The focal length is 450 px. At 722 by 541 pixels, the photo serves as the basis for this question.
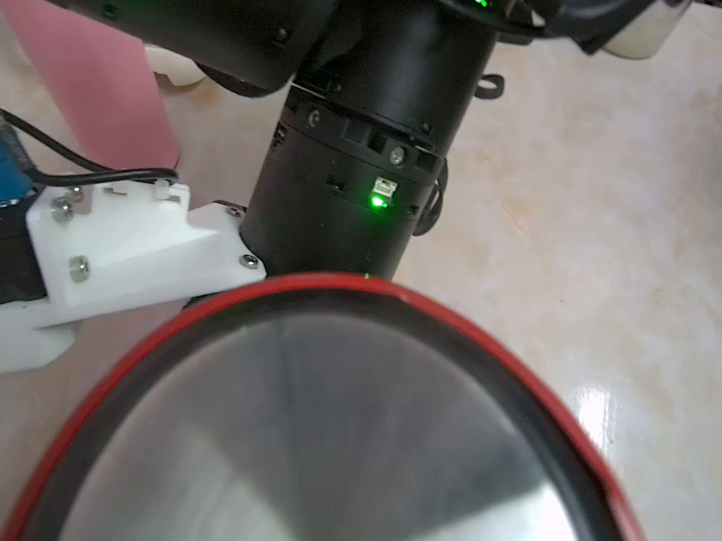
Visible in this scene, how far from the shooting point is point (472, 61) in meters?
0.126

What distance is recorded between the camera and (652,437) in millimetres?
279

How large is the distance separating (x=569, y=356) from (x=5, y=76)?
500 mm

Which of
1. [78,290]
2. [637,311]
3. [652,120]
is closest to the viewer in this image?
[78,290]

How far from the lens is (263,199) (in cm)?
14.1

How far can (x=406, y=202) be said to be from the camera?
0.450 ft

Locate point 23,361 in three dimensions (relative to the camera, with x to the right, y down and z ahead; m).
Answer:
(-0.093, 0.023, 0.118)

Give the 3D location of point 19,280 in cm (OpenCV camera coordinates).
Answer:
(-9.0, 0.3, 11.0)

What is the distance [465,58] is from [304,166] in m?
0.054

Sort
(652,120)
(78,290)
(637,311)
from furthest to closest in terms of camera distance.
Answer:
(652,120) → (637,311) → (78,290)

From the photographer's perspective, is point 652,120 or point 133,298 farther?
point 652,120

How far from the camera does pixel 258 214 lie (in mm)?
143

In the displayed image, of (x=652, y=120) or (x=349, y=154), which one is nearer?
(x=349, y=154)

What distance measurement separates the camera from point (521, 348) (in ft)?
0.966

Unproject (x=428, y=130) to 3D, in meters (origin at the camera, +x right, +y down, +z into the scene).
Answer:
(0.019, -0.039, 0.130)

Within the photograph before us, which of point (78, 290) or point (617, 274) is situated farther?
point (617, 274)

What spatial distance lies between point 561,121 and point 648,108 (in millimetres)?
80

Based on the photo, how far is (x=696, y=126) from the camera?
396 mm

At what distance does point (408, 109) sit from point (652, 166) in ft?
1.077

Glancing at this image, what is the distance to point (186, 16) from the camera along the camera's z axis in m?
0.092

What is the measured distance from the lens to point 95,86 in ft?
0.765

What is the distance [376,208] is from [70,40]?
0.196 metres

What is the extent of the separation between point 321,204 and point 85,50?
18.4 cm
